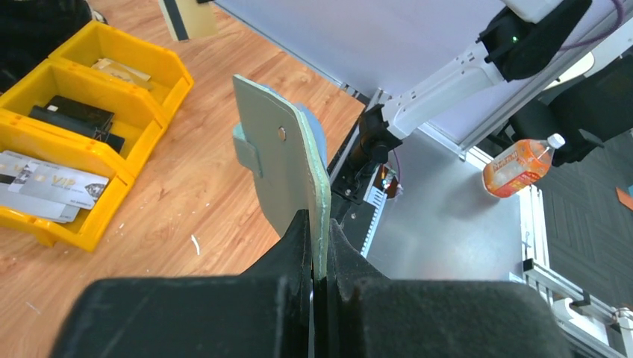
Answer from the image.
**Which side of the frame, left or right, is free of the bin at pixel (99,41)?**
Right

**Would the orange bottle at pixel (519,165) appear on the right or left if this photo were shown mirrored?**
Left

**Scanning sideways across the image, starting from which edge, left or right, would the bin at pixel (99,41) turn up sooner?**
Left

